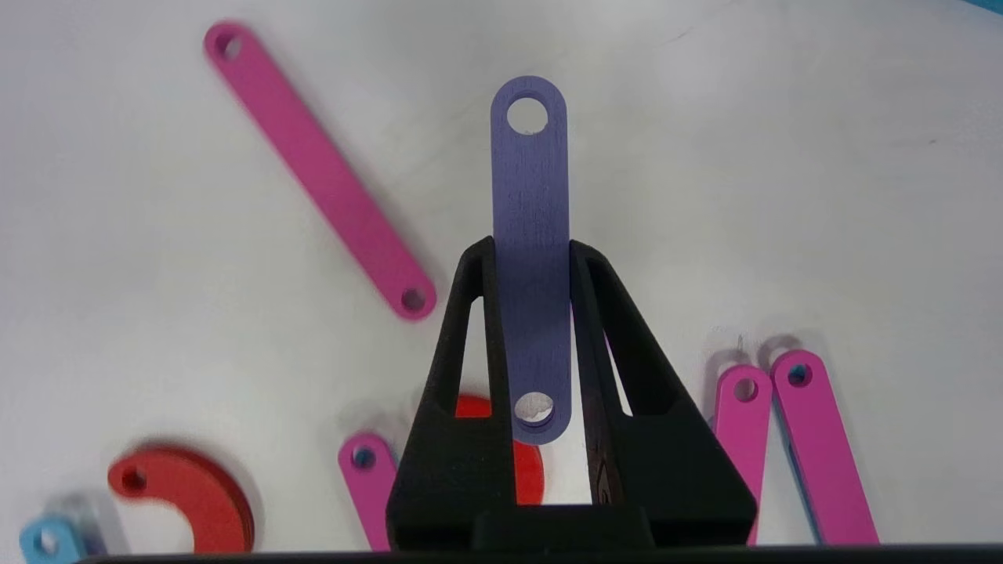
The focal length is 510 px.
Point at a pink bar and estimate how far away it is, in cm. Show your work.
Position in the image: (235, 52)
Edges: (302, 183), (340, 155)
Size in pixels = √((340 − 302)² + (183 − 155)²) = 47 px
Actual size ≈ 1.8 cm
Depth = focal length × actual size / size in pixels = 510 × 1.8 / 47 = 19.5 cm
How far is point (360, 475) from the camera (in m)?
0.191
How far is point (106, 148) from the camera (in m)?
0.191
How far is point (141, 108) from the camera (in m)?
0.190
